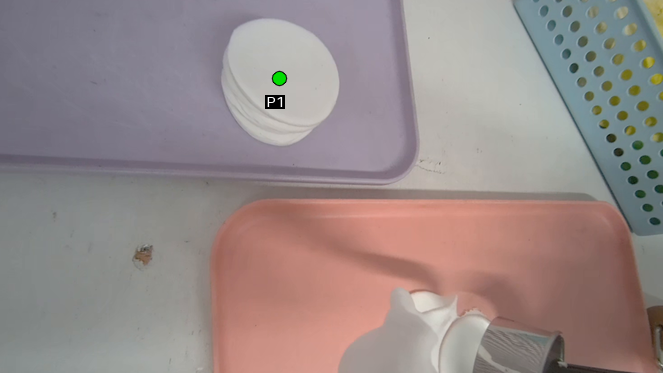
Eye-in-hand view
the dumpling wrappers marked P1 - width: 71 mm
